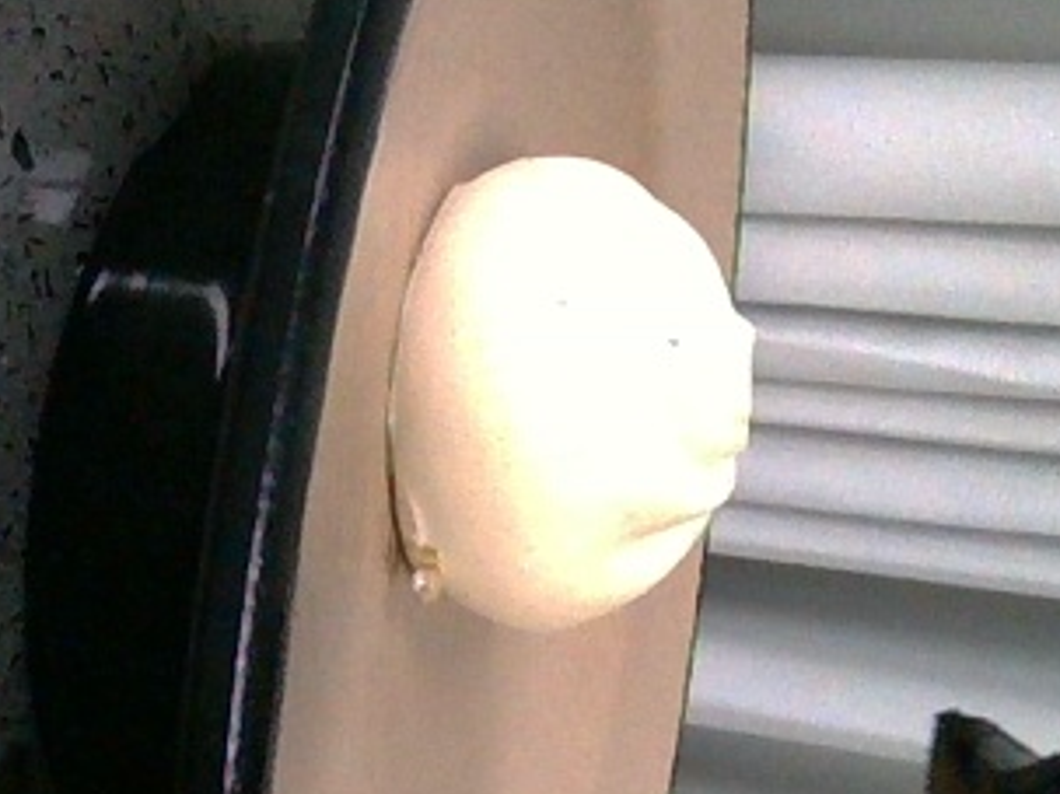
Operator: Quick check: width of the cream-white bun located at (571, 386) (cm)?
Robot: 4.1 centimetres.
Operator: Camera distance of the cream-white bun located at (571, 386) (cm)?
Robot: 14.8 centimetres.
